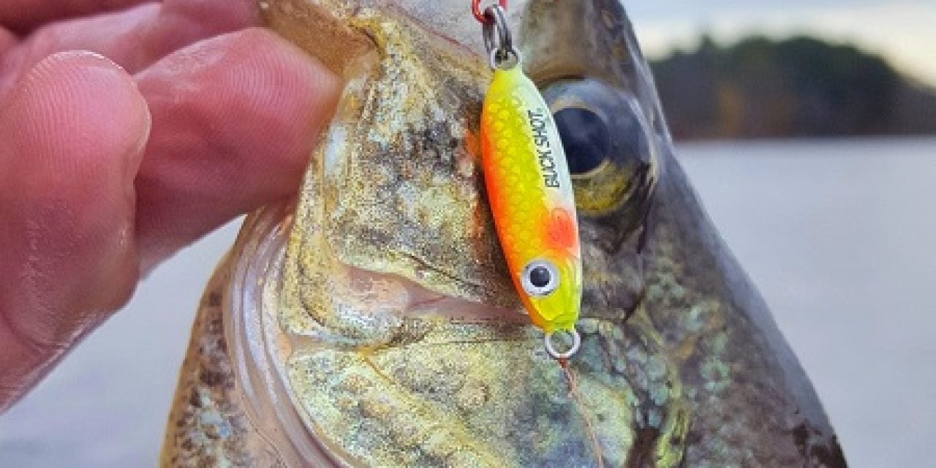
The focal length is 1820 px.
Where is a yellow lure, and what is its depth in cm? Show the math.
Pixel: (531, 200)
Edge pixels: (505, 69), (558, 330)
Size in the image = sqrt((558 - 505)^2 + (330 - 69)^2) = 266 px
Physical size: about 3.3 cm
Distance from the camera = focal length * physical size / size in the image = 1820 * 3.3 / 266 = 22.6 cm
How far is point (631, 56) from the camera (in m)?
0.255
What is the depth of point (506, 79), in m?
0.230
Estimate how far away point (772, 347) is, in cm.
25.4
